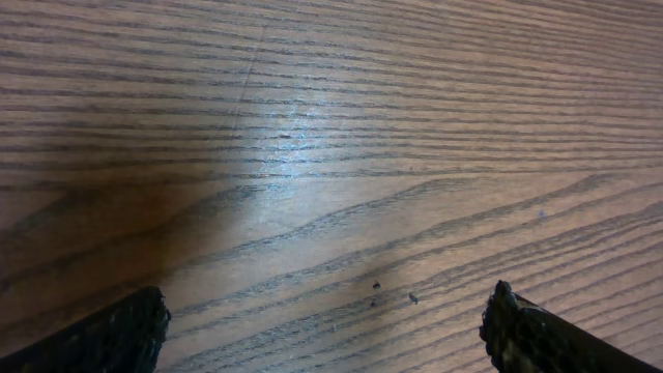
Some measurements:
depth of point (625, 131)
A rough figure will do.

0.18 m

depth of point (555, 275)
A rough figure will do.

0.17 m

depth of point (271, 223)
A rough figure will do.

0.12 m

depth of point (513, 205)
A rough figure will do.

0.16 m

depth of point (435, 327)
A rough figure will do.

0.15 m

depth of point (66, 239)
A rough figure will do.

0.10 m

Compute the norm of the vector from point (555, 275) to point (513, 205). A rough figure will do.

0.05 m

